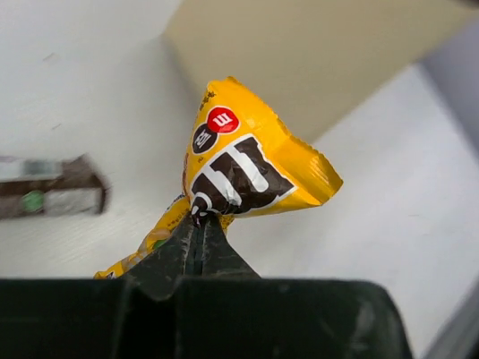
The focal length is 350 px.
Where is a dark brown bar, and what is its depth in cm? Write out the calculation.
Position in the image: (21, 187)
Edge pixels: (24, 158), (24, 217)
Size in the image = 217 - 158 = 59 px
Physical size ~ 5.3 cm
Depth = focal length * physical size / size in the image = 350 * 5.3 / 59 = 31.4 cm
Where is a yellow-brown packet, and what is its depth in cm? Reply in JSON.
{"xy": [244, 166], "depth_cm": 12.4}
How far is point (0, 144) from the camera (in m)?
0.32
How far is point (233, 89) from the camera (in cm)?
14.0
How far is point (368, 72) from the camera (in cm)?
23.5
